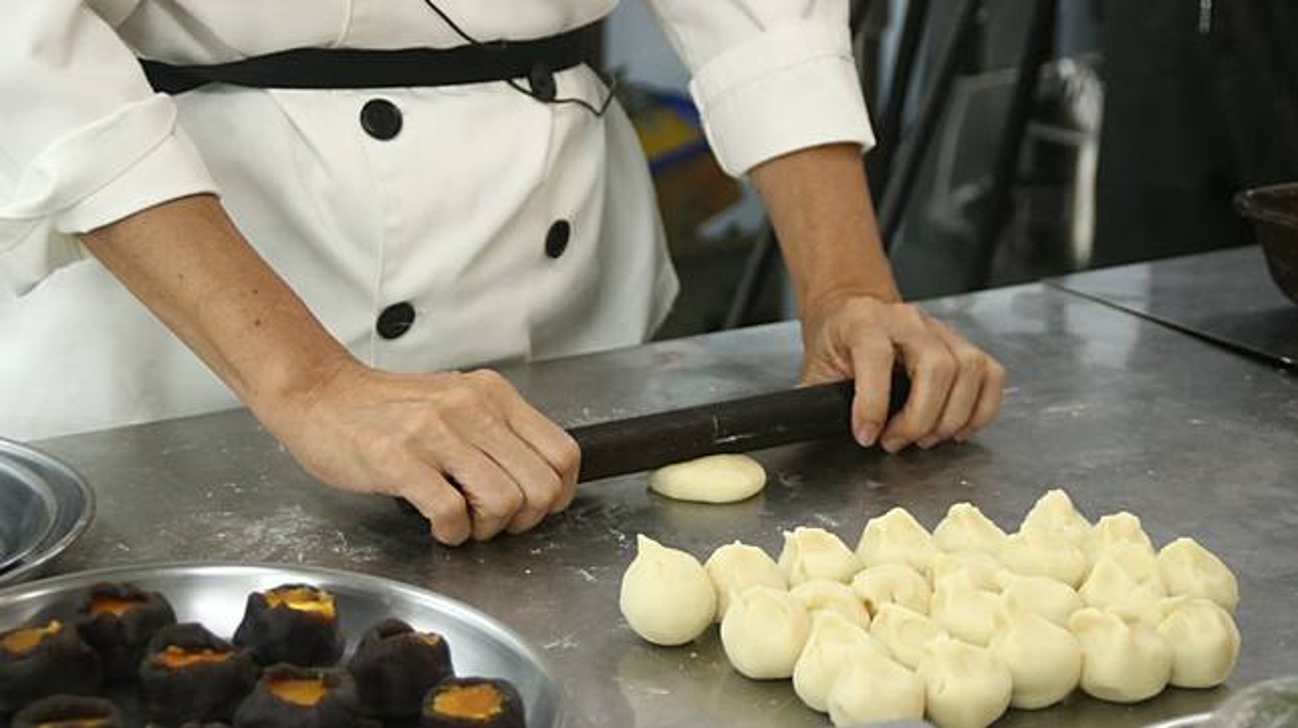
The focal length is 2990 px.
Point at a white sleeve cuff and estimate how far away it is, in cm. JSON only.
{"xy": [783, 95], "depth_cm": 208.6}
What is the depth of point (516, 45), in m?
2.02
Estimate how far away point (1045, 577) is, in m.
1.60
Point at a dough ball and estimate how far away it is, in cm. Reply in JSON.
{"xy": [710, 478], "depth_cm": 178.5}
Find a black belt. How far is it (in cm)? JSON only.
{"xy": [392, 65], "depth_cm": 196.5}
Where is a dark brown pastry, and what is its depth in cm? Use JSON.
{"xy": [291, 628], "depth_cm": 153.6}
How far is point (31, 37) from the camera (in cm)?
177.4
